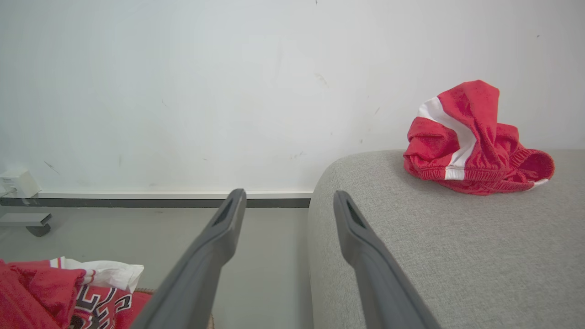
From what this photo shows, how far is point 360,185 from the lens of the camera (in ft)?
1.105

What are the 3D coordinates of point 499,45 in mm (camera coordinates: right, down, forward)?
(517, -338, 511)

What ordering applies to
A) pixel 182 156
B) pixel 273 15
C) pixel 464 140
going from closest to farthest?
pixel 464 140, pixel 273 15, pixel 182 156

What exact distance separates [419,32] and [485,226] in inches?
19.65

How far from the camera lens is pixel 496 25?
48.9cm

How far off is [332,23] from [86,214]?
1016 mm

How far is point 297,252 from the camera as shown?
653 mm

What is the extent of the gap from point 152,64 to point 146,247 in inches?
20.60

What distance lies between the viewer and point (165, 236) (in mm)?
705

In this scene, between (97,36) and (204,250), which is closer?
(204,250)

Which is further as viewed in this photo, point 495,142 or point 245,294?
point 245,294

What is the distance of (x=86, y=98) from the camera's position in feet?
1.976

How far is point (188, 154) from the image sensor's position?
2.295 ft

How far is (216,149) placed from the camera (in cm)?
68.8

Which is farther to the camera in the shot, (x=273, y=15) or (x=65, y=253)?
(x=65, y=253)

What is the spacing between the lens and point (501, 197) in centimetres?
25.7

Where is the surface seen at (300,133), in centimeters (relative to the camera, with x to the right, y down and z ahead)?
(2.8, -14.4, 65.7)

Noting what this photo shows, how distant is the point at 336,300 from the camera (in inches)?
9.86

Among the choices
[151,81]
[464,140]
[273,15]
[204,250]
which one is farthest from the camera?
[151,81]

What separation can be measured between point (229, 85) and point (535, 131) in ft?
3.014

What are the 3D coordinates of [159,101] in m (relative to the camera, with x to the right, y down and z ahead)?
(-0.364, -0.224, 0.608)

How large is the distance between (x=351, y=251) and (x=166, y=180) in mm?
807

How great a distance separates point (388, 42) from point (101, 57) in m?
0.719
